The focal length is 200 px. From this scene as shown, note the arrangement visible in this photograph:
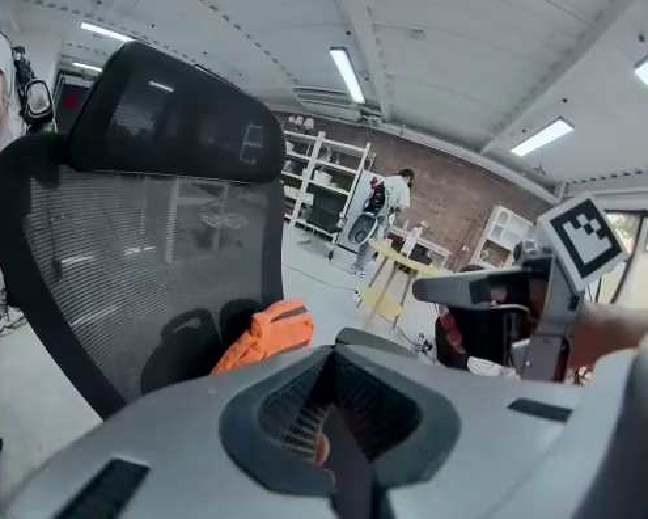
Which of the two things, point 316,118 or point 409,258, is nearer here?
point 409,258

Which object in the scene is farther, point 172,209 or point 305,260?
point 305,260

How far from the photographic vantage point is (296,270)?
2298 mm

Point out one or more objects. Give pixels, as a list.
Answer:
- bag (263, 333)

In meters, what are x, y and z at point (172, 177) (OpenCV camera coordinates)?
(-0.233, -0.122, 0.247)

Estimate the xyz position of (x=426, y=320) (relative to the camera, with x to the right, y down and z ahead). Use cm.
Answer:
(127.2, 77.4, 227.4)

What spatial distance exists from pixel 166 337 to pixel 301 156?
13.837ft

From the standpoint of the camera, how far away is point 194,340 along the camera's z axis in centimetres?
32.3

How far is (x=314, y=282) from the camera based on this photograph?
2194 mm

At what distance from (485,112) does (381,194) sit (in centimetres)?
209.0

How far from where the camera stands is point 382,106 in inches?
113.69

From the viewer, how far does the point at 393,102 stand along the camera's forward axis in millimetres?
2888

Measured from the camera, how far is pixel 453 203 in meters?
3.455

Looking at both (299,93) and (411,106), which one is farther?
(299,93)

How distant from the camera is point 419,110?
2.803 metres

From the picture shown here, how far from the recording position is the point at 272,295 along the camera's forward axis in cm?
50.1

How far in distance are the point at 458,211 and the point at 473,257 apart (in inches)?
38.50

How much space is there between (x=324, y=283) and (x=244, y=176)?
1955mm
